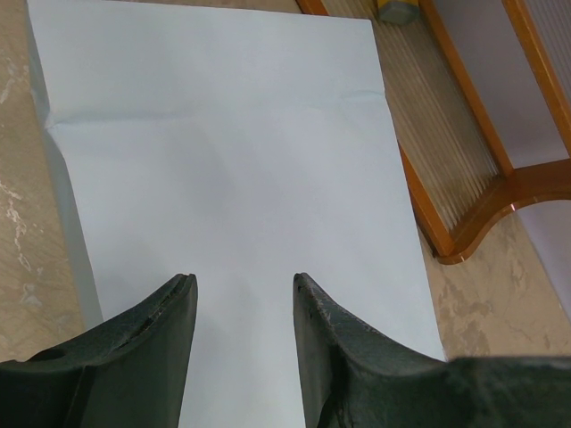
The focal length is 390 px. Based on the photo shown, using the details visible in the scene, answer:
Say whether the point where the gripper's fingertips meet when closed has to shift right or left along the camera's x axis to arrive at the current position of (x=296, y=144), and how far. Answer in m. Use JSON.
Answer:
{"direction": "right", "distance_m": 0.022}

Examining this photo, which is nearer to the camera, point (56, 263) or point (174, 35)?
point (174, 35)

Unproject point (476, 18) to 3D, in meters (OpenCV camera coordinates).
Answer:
(0.218, -0.224, 0.451)

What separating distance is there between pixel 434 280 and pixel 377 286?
0.771 ft

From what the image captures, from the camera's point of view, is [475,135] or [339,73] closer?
[339,73]

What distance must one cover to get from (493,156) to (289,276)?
418 millimetres

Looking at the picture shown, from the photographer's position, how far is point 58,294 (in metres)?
0.244

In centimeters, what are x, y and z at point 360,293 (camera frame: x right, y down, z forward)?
(4.7, 5.0, 24.2)

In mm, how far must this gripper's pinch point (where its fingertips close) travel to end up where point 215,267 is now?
52

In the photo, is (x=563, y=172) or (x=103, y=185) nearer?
(x=103, y=185)

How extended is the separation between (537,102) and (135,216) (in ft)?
1.564

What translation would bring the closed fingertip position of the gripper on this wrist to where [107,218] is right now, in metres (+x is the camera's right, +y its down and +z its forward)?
(-0.064, -0.024, 0.020)

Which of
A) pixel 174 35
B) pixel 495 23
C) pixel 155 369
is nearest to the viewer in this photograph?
pixel 155 369

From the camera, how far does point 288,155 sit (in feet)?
0.743

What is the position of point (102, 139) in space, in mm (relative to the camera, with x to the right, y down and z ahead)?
(-84, -34, 170)

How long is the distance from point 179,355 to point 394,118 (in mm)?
384

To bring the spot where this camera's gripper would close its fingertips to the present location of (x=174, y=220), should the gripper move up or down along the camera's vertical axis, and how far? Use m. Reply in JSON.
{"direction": "up", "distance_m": 0.022}

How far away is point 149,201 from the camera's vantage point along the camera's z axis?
179 millimetres

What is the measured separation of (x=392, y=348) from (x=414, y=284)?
0.198 meters

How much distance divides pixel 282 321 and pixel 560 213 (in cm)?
51.0

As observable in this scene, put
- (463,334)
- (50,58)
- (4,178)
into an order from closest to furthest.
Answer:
(50,58), (4,178), (463,334)

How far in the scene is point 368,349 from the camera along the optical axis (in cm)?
7.8

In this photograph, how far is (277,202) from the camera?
21.9 centimetres

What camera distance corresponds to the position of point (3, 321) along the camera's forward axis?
0.227m

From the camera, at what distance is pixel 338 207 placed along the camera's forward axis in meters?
0.241

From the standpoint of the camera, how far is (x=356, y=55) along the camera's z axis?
0.847 feet

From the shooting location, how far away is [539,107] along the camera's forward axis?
0.460 metres
